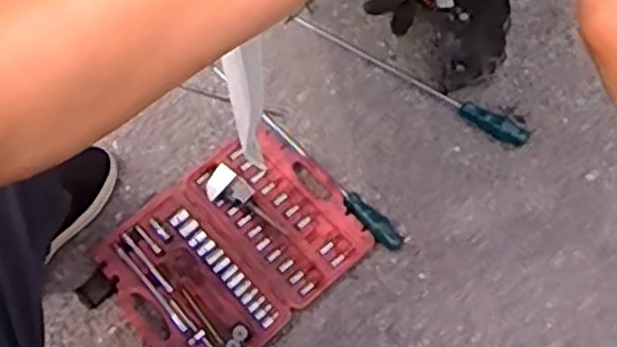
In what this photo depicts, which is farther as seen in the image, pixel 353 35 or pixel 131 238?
pixel 353 35

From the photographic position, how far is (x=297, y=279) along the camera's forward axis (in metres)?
1.066

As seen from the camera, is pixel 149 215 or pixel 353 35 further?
pixel 353 35

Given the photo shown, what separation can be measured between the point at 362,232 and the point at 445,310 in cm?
15.5

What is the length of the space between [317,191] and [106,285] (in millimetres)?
325

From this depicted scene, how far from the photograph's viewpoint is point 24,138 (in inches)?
13.72

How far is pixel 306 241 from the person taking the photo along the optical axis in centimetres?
109.2

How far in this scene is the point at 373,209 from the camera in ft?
3.649

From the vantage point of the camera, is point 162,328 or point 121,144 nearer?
point 162,328

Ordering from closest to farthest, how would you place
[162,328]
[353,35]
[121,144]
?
[162,328] → [121,144] → [353,35]

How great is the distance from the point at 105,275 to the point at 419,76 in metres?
0.576

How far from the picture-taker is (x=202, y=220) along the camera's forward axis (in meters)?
1.078

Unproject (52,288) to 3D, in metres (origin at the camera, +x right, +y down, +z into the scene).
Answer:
(-0.351, 0.158, 1.050)

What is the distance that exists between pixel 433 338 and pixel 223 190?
1.158ft

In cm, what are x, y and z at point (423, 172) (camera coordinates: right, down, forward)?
(17.2, -0.1, 116.7)

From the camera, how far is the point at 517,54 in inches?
50.47

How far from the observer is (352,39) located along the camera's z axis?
1.270m

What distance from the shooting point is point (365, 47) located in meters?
1.265

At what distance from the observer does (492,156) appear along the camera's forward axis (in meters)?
1.183

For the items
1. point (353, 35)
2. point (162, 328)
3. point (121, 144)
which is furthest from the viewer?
point (353, 35)

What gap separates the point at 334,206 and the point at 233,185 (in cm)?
15.2

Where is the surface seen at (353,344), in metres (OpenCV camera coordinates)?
(0.060, 0.230, 1.060)

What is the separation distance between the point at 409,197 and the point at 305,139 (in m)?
0.181
